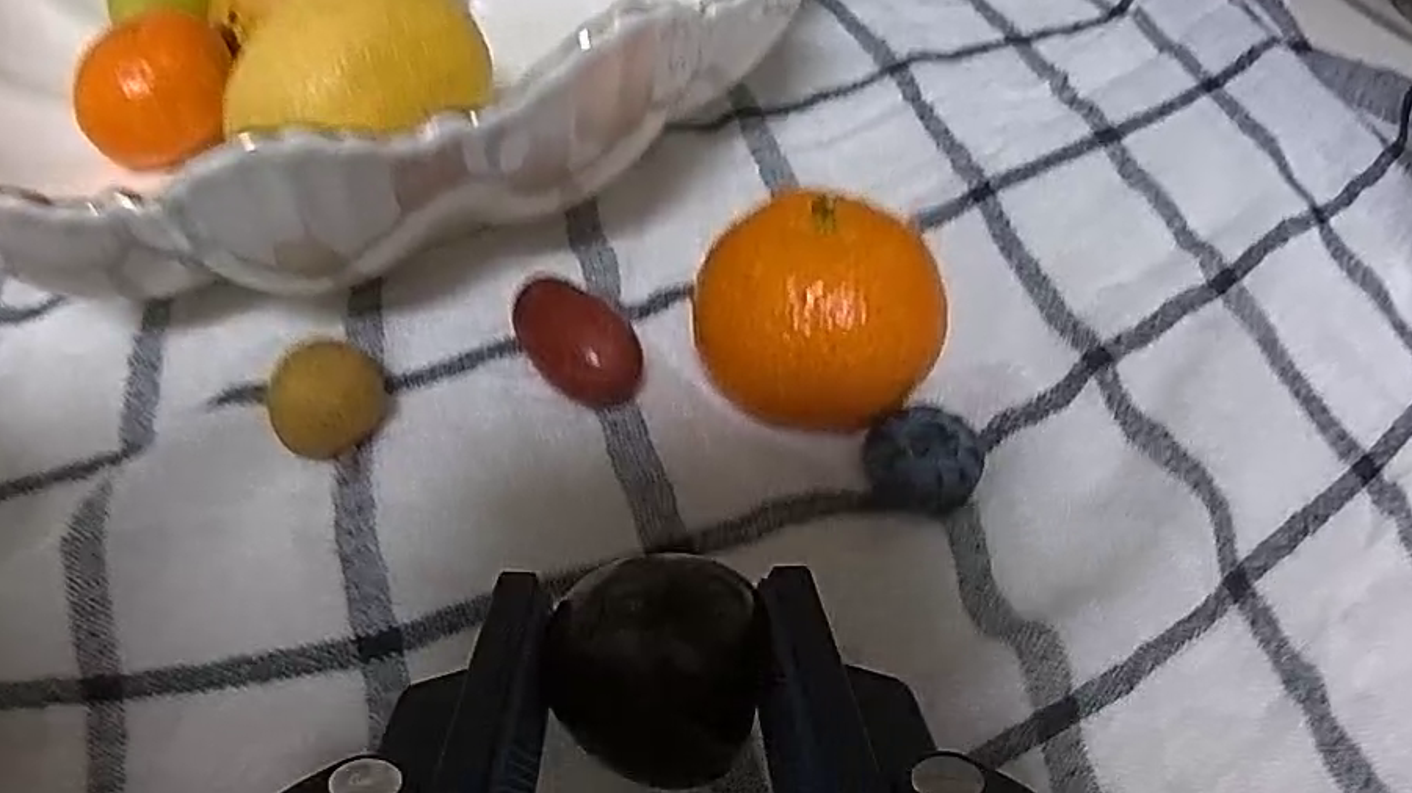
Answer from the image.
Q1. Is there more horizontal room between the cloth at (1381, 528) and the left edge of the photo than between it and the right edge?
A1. yes

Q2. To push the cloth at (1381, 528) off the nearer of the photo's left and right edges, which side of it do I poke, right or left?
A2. left

